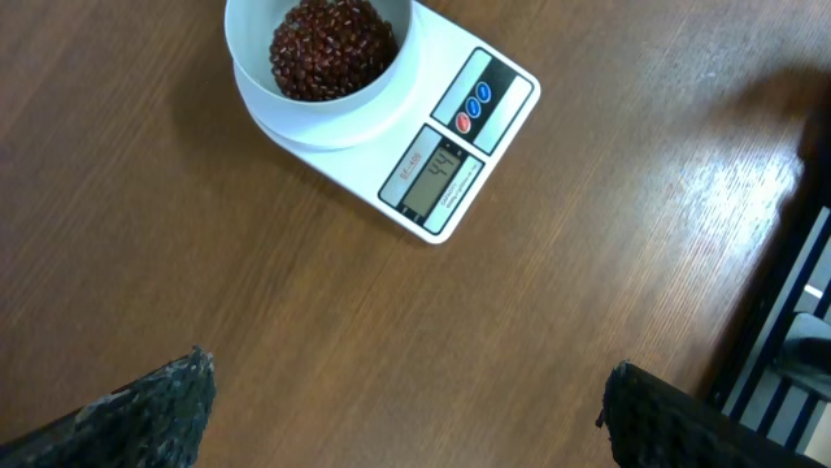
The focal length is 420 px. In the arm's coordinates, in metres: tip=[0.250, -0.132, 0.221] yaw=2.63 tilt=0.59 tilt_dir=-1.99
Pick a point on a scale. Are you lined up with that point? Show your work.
Scale: pixel (410, 150)
Spot straight below the gripper: (434, 316)
Offset right in the image ≈ -0.017 m
Offset up in the image ≈ 0.125 m
Image right, in the arm's axes = (cos(yaw), sin(yaw)) = (cos(2.63), sin(2.63)) = (-0.872, 0.490)
Image up, in the arm's axes = (-sin(yaw), cos(yaw)) = (-0.490, -0.872)
Move = offset right × image right + offset up × image up = -0.017 × (-0.872, 0.490) + 0.125 × (-0.490, -0.872) = (-0.046, -0.117) m
Target = tip + move = (0.250, -0.132) + (-0.046, -0.117) = (0.204, -0.249) m
Length of the move = √((-0.046)² + (-0.117)²) = 0.126 m
Lined up (within 0.02 m)? 0.126 ≥ 0.02, so no
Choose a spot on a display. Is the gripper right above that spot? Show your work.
Display: pixel (443, 164)
Spot straight below the gripper: (434, 316)
Offset right in the image ≈ 0.007 m
Offset up in the image ≈ 0.114 m
Image right, in the arm's axes = (cos(yaw), sin(yaw)) = (cos(2.63), sin(2.63)) = (-0.872, 0.490)
Image up, in the arm's axes = (-sin(yaw), cos(yaw)) = (-0.490, -0.872)
Move = offset right × image right + offset up × image up = 0.007 × (-0.872, 0.490) + 0.114 × (-0.490, -0.872) = (-0.062, -0.096) m
Target = tip + move = (0.250, -0.132) + (-0.062, -0.096) = (0.188, -0.228) m
Length of the move = √((-0.062)² + (-0.096)²) = 0.114 m
Lined up (within 0.02 m)? 0.114 ≥ 0.02, so no
